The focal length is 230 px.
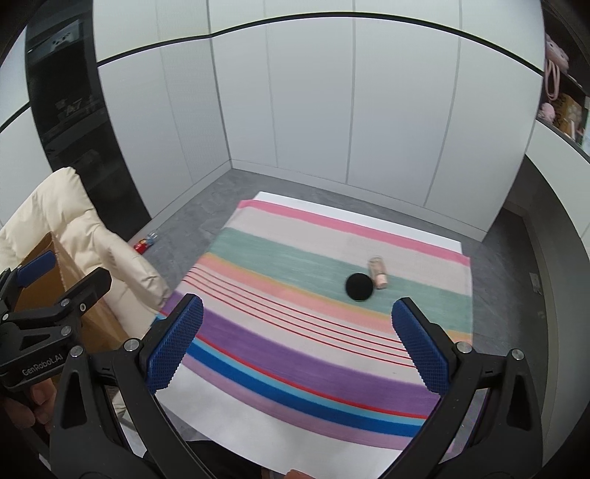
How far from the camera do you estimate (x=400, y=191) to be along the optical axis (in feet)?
3.727

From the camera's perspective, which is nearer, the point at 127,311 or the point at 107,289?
the point at 107,289

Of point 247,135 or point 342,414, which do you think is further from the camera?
point 247,135

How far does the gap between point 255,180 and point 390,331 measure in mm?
1355

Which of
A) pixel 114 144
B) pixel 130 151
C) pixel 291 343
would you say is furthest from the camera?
pixel 130 151

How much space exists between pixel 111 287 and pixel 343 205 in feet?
3.866

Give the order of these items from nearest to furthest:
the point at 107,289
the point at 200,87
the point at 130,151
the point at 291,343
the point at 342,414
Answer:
the point at 107,289 → the point at 342,414 → the point at 291,343 → the point at 130,151 → the point at 200,87

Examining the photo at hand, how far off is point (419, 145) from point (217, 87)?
1275mm

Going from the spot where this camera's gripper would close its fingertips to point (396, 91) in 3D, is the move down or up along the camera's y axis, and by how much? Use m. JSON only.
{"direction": "up", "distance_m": 0.668}

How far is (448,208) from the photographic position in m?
1.039

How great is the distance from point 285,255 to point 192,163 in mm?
1179

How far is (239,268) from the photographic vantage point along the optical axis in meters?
0.430

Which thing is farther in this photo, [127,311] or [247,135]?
[247,135]

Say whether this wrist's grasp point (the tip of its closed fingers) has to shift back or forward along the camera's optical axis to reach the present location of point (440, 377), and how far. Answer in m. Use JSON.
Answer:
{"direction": "back", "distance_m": 0.073}

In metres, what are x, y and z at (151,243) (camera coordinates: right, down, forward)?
(-0.828, 0.063, 1.107)

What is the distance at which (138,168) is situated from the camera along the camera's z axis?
0.968 m

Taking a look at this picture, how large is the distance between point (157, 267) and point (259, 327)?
933 millimetres

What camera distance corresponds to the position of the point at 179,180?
4.132ft

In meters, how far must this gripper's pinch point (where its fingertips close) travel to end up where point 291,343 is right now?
0.238

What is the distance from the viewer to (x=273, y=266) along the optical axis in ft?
1.416

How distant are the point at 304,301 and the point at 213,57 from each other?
1514 millimetres

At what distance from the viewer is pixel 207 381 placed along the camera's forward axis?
0.274m

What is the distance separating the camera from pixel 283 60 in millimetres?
934

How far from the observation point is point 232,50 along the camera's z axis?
98.3cm

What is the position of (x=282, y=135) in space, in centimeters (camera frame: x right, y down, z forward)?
(-8.2, -57.5, 127.2)

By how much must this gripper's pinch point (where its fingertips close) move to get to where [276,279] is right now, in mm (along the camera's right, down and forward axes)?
(-38, 50, 283)

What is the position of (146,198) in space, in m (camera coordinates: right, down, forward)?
(-0.856, -0.190, 1.081)
